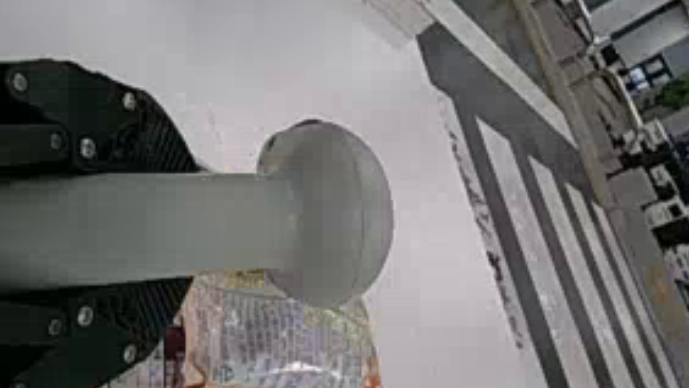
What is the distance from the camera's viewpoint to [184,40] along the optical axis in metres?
0.433

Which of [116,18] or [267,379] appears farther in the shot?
[116,18]

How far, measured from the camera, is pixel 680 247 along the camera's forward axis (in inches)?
314.36

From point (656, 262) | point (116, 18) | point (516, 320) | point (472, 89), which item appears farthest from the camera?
point (656, 262)

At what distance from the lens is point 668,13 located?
13.561 metres

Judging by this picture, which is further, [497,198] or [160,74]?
[497,198]

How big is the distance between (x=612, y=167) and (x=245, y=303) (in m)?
7.249

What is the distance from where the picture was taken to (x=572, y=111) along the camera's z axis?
21.966 feet

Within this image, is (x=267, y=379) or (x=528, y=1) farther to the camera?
(x=528, y=1)

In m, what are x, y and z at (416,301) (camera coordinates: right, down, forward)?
(0.071, 0.106, 0.514)

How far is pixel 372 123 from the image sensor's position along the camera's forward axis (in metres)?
0.616

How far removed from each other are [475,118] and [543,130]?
200.6cm

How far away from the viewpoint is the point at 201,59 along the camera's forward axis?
0.438 meters

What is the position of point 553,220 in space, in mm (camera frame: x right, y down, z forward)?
(1633, 213, 4087)

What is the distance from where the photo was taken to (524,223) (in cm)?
347.0

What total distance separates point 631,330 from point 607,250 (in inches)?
36.68

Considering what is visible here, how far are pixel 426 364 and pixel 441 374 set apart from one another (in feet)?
0.073

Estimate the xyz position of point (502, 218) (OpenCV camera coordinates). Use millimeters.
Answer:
(956, 151, 3185)

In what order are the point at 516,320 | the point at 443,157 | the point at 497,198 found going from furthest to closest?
the point at 497,198
the point at 516,320
the point at 443,157

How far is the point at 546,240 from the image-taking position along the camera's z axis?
3.690 metres

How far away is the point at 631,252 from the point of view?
20.463 feet

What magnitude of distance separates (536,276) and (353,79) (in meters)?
2.906

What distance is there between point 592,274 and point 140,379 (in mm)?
4691
